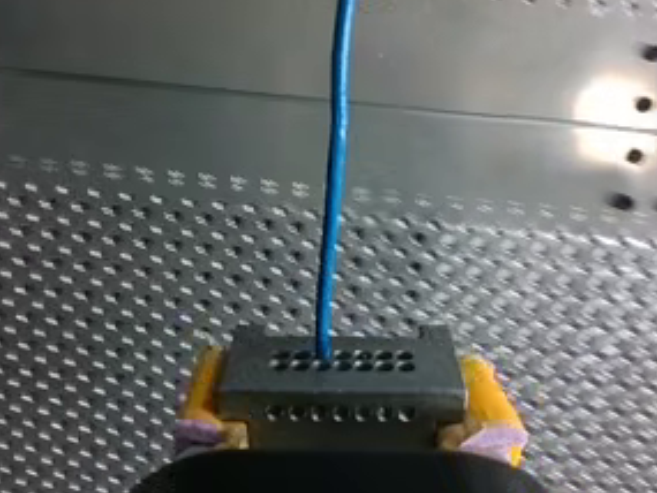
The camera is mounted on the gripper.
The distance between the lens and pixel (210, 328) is 47.2 cm.
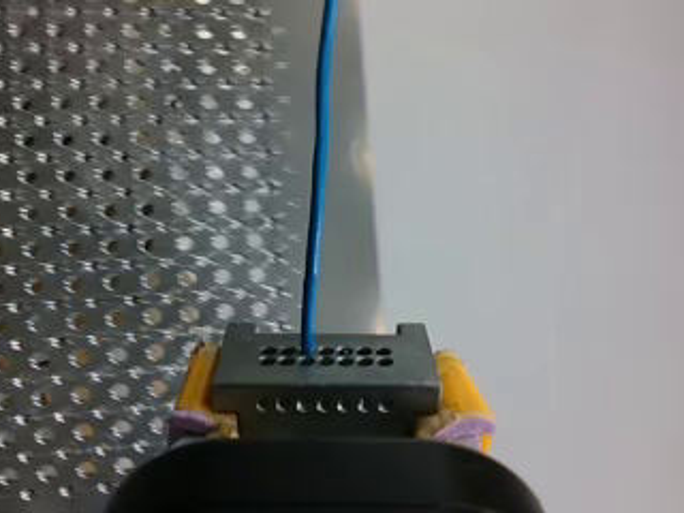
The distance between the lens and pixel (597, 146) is 41.6 cm.
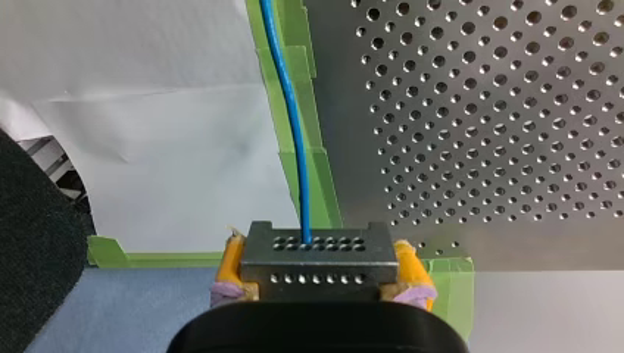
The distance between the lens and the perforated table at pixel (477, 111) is 32.8 cm.
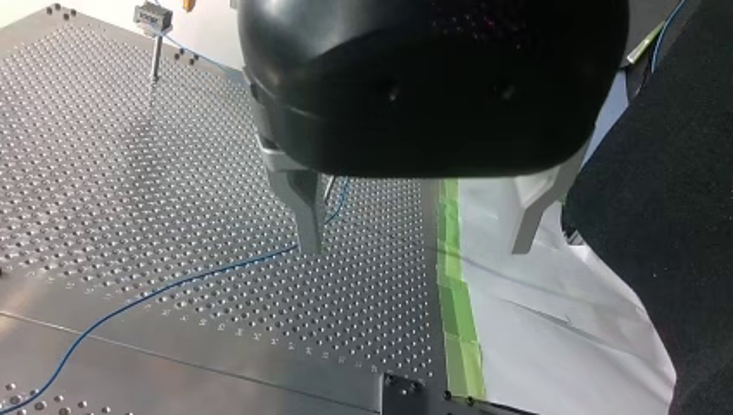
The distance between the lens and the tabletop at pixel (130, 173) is 71.8 cm.
